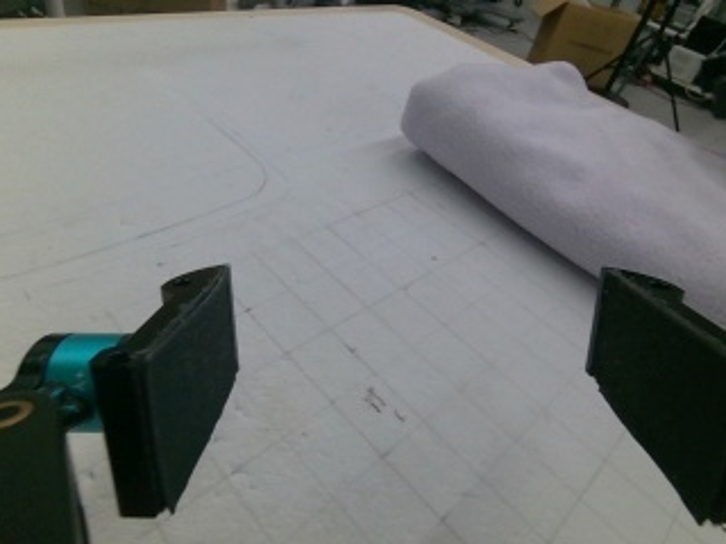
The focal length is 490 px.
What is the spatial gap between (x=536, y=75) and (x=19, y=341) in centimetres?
31.3

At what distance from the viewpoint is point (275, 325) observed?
0.583 feet

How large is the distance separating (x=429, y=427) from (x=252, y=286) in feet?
0.274

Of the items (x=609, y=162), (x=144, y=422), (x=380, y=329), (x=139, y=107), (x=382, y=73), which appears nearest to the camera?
(x=144, y=422)

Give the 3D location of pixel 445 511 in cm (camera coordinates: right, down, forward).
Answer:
(2.4, 6.8, 14.0)

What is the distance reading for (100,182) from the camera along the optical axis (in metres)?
0.218

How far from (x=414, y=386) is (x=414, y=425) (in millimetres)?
15

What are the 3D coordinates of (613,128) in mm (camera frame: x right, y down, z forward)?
(153, -88, 298)

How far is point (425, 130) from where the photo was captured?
267 millimetres

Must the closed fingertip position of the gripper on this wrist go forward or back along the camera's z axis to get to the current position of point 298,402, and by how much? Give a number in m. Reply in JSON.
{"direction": "forward", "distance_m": 0.043}

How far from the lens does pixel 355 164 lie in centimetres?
27.3

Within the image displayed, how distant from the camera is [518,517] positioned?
14.2 centimetres

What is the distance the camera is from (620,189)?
229 millimetres

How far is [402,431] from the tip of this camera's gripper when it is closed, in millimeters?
61

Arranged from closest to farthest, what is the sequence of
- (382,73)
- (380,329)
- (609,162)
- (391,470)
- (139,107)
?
(391,470)
(380,329)
(609,162)
(139,107)
(382,73)

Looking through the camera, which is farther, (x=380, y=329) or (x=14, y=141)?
(x=14, y=141)

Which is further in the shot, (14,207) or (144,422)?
(14,207)

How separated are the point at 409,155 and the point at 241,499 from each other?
21.7 cm

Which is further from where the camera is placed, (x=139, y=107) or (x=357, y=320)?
(x=139, y=107)

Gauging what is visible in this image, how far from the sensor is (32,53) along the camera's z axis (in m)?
0.296

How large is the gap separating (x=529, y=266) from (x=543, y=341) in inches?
1.91

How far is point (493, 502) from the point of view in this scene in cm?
14.4

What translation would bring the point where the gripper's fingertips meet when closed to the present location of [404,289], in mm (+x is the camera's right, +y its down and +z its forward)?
(7, 0, 93)

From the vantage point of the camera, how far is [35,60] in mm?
290

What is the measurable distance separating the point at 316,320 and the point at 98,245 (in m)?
0.089

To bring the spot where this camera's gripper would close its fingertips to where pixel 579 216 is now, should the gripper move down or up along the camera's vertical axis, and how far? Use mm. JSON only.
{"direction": "up", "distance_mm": 33}

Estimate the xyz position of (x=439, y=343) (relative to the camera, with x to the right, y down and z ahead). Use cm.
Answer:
(2.9, 2.7, 18.7)
